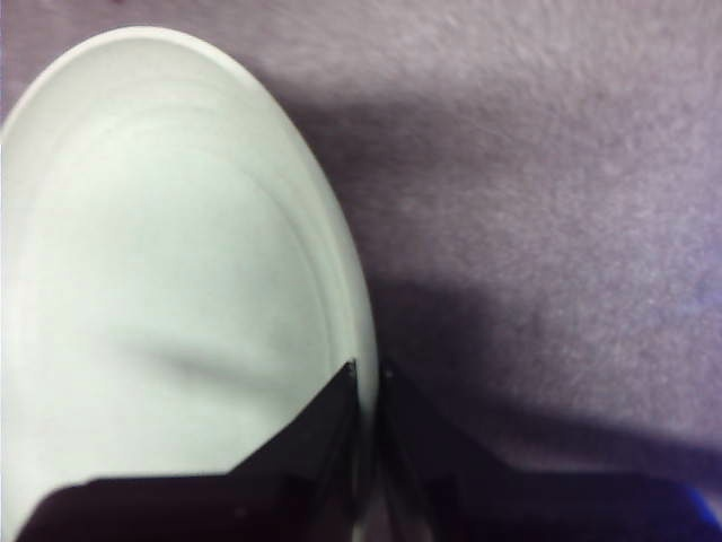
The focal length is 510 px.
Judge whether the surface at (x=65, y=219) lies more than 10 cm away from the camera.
Yes
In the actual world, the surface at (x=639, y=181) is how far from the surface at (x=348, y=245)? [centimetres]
approx 7.6 cm
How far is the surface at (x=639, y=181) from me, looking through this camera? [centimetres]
Its depth is about 12.1 cm.
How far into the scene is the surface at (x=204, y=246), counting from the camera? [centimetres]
About 17.4 cm.
